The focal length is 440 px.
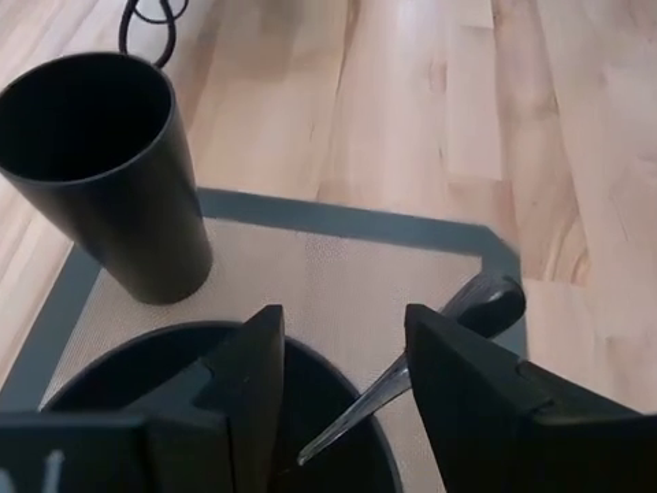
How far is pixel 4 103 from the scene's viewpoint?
17.6 centimetres

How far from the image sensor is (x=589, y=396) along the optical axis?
64 mm

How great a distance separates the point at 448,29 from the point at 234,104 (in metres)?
0.222

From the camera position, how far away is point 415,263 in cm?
29.3

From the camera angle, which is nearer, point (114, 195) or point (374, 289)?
point (114, 195)

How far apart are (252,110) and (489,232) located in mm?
207

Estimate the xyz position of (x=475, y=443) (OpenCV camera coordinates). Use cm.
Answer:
(2.4, 3.2, 7.2)

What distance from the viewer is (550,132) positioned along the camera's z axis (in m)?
0.363

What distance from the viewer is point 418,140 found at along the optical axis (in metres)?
0.351

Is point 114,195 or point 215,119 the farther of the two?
point 215,119

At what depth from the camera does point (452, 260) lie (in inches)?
11.66

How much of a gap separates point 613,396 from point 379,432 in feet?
0.550

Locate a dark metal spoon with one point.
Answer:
[478,304]

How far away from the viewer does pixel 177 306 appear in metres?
0.269

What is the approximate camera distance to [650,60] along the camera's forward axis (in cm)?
41.6

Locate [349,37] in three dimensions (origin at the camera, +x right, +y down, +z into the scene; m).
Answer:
(0.019, -0.195, 0.416)

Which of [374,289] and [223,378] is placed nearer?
[223,378]

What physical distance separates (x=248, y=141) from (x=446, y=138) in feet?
0.510
